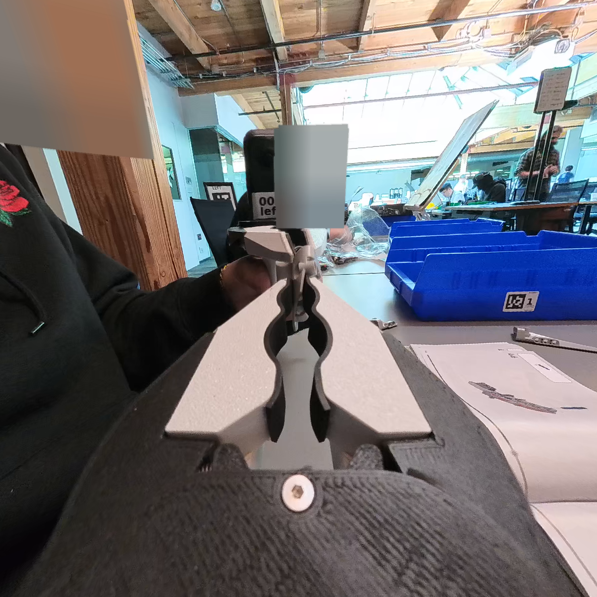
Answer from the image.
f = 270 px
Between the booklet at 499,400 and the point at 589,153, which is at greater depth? The point at 589,153 lies farther out.
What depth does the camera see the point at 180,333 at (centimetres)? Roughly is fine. The point at 180,333 sits about 31 centimetres away.
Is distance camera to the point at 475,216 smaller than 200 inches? yes
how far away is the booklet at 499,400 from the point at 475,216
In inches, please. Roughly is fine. Straight line: 148 inches.
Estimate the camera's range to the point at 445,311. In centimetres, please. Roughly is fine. Estimated at 40 centimetres.
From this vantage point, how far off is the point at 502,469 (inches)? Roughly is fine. 2 inches from the camera.
